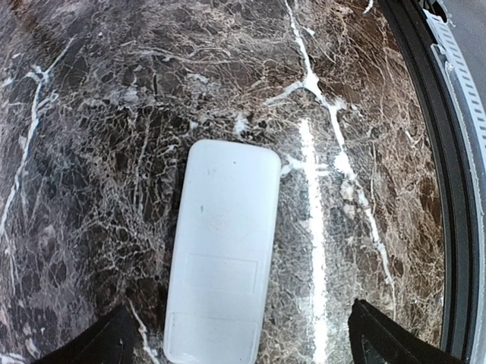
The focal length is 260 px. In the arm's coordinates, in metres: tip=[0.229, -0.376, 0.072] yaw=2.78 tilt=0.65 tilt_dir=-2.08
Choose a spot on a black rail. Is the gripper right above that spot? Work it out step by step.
Black rail: at (450, 190)
Where the gripper would land: (234, 300)
Error right in the picture: about 0.195 m
Error up in the picture: about 0.062 m
Picture right, in the arm's axes = (cos(yaw), sin(yaw)) = (cos(2.78), sin(2.78)) = (-0.935, 0.354)
Picture up, in the arm's axes = (-sin(yaw), cos(yaw)) = (-0.354, -0.935)
Move = error right * picture right + error up * picture up = 0.195 * (-0.935, 0.354) + 0.062 * (-0.354, -0.935) = (-0.204, 0.011) m
Goal = tip + move = (0.229, -0.376) + (-0.204, 0.011) = (0.025, -0.365) m
Length of the move = sqrt((-0.204)^2 + 0.011^2) = 0.204 m
Lined up (within 0.02 m)? 0.204 >= 0.02, so no
